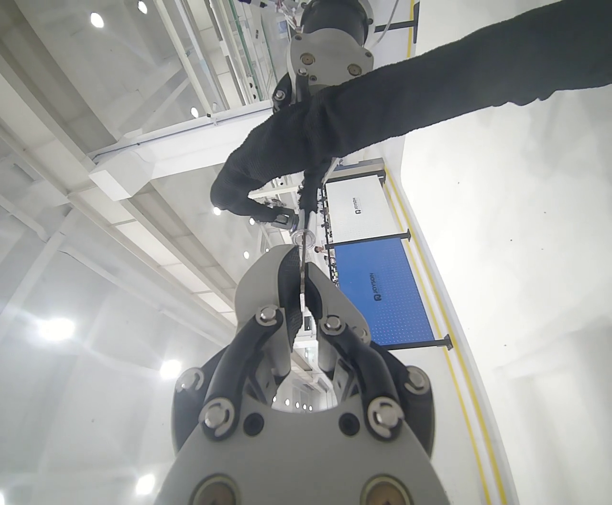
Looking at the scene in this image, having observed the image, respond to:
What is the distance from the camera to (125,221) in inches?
175.55

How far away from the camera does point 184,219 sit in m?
5.164

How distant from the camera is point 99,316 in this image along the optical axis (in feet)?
12.627

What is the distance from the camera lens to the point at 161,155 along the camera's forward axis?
4.254m

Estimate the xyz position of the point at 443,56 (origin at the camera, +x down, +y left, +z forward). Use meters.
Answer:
(-0.103, -0.070, 0.105)

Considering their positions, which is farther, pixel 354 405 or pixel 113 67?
pixel 113 67

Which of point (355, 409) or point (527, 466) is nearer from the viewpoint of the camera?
point (355, 409)

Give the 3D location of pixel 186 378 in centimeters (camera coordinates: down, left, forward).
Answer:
(3.8, 3.8, 7.4)

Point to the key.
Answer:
(302, 281)

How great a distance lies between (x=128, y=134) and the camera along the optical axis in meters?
3.986

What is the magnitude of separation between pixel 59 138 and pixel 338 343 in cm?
536.1

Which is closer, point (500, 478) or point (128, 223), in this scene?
point (500, 478)

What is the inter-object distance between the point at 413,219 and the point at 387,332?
1477mm

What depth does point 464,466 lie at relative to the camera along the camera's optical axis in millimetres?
1821

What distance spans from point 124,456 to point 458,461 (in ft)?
15.824

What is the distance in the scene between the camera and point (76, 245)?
3.958 m

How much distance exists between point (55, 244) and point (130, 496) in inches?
174.59

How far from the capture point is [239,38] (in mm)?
4358
